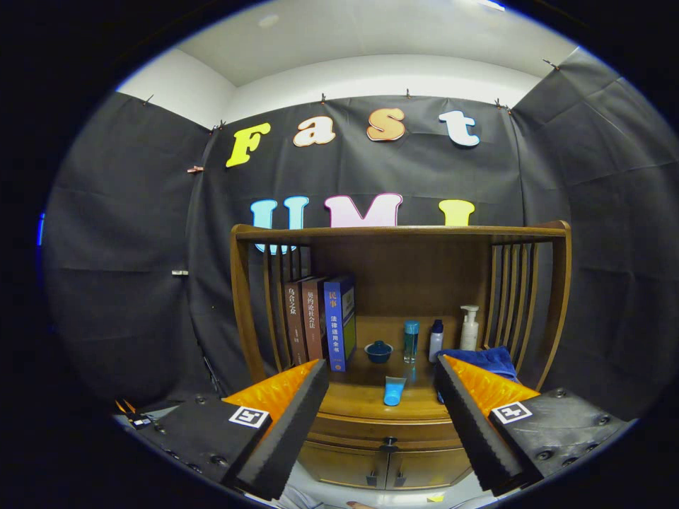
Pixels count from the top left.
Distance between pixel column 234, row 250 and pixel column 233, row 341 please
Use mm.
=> 1051 millimetres
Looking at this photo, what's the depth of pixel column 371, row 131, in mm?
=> 960 millimetres
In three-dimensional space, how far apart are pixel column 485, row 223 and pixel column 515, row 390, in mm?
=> 949 millimetres
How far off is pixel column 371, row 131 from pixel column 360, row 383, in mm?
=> 1138 millimetres
